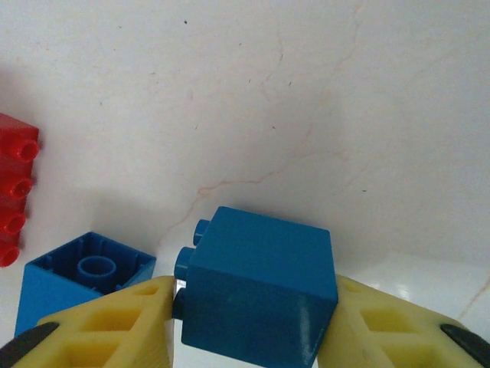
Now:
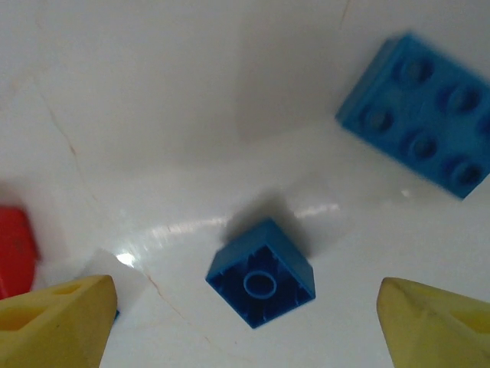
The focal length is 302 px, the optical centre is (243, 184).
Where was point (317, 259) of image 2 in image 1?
out of view
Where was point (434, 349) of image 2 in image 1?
on the gripper
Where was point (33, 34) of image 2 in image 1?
[152, 249]
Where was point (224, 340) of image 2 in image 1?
out of view
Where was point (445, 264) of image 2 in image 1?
out of view
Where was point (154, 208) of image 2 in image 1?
out of view
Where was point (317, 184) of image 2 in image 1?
out of view
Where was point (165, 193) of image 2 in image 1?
out of view
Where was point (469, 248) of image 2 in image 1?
out of view
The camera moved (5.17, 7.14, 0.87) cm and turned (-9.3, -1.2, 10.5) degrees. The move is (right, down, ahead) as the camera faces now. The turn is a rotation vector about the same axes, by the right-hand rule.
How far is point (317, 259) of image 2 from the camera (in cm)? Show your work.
Same point in image 1: out of view, so can't triangulate
Depth by eye ≈ 13.5 cm
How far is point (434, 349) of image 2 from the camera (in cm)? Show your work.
Same point in image 1: it moves with the camera, so can't triangulate
Depth by eye ≈ 6.8 cm
